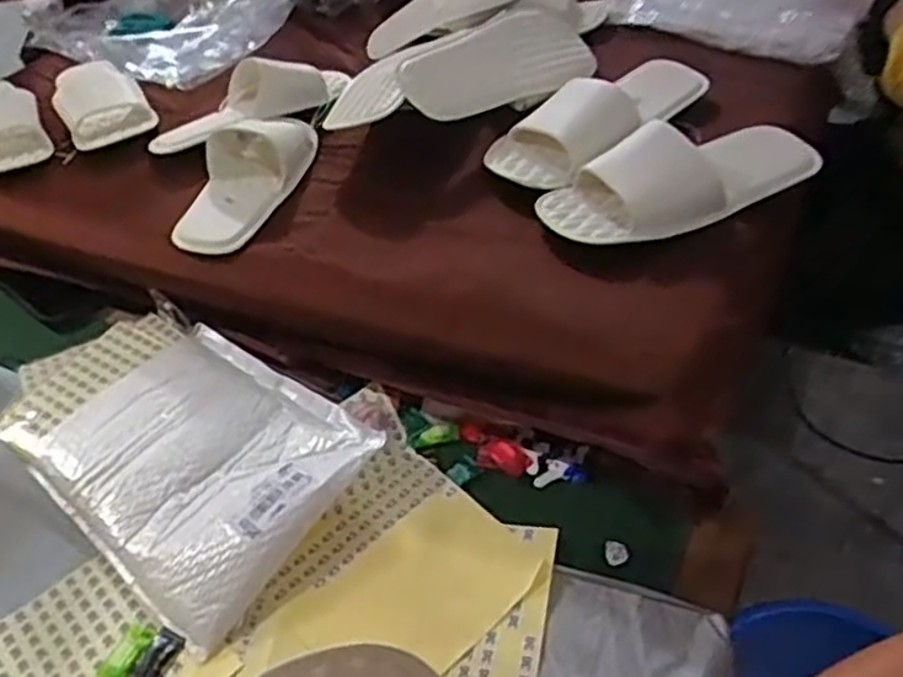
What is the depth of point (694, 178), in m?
0.747
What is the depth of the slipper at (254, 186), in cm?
86.2
